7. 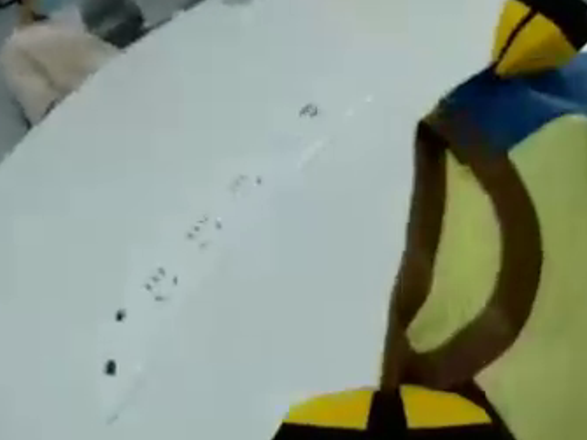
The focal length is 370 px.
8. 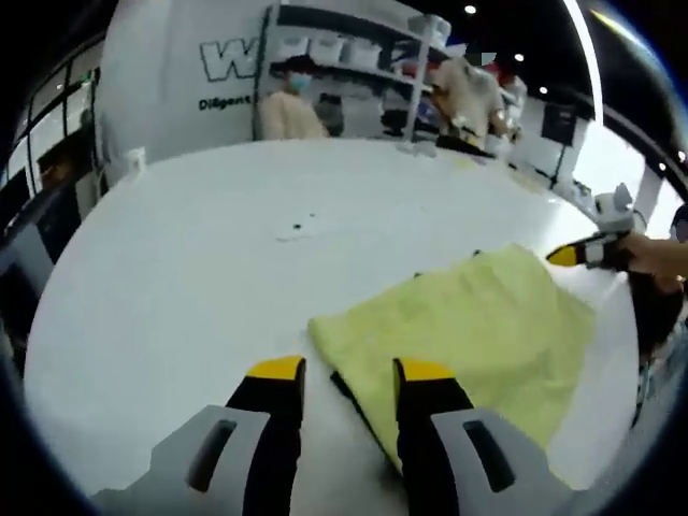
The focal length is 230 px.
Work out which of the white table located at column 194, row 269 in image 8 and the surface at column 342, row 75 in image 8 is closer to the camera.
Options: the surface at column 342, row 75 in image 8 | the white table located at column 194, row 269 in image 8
the white table located at column 194, row 269 in image 8
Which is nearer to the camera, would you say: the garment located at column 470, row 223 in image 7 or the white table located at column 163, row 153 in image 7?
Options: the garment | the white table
the garment
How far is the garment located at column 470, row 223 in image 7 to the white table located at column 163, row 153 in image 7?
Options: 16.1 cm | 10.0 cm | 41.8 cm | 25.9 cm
25.9 cm
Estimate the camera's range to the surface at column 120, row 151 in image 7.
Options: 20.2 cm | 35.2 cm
35.2 cm
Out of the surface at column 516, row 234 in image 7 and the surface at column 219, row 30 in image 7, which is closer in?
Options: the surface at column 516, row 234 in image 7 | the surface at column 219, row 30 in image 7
the surface at column 516, row 234 in image 7
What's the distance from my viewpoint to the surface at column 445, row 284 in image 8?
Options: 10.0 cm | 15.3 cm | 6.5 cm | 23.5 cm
23.5 cm
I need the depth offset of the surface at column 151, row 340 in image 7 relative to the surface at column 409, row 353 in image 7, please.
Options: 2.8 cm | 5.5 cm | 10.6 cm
5.5 cm
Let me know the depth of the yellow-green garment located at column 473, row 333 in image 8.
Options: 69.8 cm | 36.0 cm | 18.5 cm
18.5 cm
